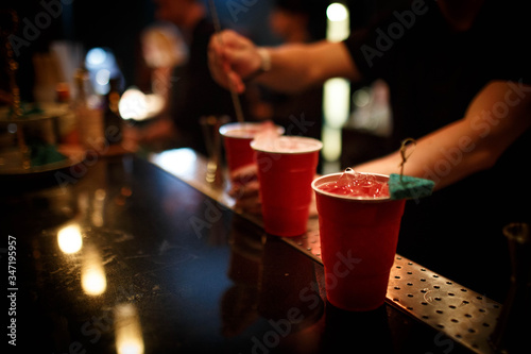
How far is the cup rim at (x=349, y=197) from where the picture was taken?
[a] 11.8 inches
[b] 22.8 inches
b

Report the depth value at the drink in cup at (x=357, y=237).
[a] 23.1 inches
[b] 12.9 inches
a

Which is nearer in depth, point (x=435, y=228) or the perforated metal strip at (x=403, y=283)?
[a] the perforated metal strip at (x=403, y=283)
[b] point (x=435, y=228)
a

